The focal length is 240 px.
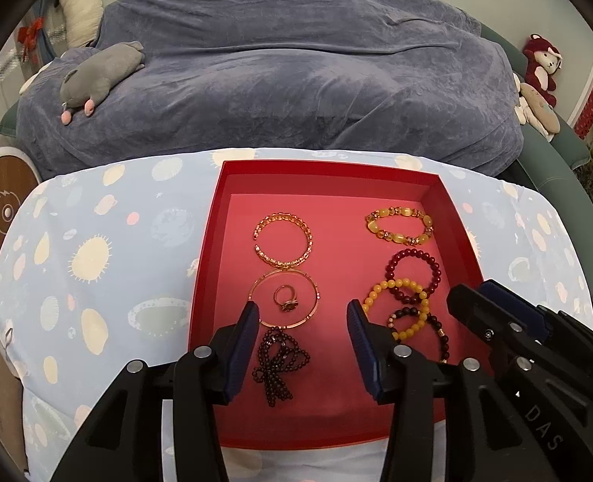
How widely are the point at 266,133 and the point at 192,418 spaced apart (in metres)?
0.732

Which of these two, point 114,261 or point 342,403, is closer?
point 342,403

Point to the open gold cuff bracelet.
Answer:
(306, 239)

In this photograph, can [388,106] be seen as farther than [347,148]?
No

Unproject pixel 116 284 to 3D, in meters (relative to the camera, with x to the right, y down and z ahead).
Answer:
(-0.188, 0.045, 0.195)

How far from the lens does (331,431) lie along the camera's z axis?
143 millimetres

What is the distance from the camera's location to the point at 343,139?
2.333ft

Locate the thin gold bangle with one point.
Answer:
[315,298]

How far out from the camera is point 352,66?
0.668m

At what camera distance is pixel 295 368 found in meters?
0.167

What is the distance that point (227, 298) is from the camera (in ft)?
0.656

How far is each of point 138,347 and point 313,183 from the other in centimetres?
24.1

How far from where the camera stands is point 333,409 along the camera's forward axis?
6.06 inches

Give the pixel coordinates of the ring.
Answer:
(287, 300)

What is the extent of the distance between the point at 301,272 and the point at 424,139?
0.757 metres

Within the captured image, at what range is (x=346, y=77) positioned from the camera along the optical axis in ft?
1.994

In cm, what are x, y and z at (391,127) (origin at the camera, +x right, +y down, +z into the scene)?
(30.8, -37.0, 67.7)

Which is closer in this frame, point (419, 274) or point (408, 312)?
point (408, 312)

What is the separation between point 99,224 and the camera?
232 millimetres

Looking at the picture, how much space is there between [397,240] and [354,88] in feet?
1.931

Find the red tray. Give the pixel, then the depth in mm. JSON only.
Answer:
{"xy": [329, 173], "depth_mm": 243}
